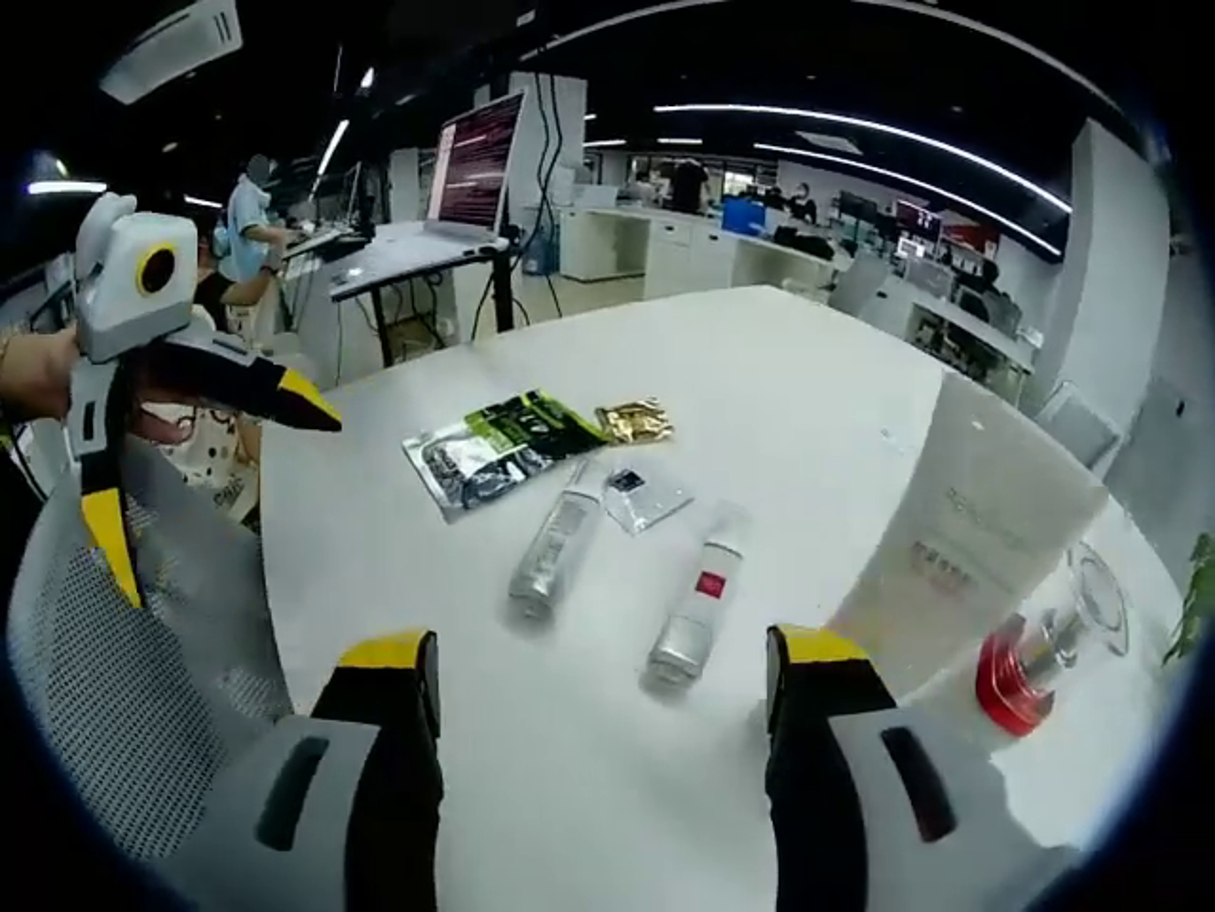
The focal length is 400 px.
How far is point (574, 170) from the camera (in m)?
3.28
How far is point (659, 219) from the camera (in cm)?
260.3
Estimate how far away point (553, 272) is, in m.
3.82
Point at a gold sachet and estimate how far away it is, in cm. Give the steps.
Pixel: (633, 422)
Opposite edges: (604, 429), (667, 417)
Size in the image = √((667 − 604)² + (429 − 417)²) = 64 px
Real size ≈ 6.4 cm
Distance from the camera = focal length × real size ÷ size in the image = 400 × 6.4 ÷ 64 = 40.0 cm
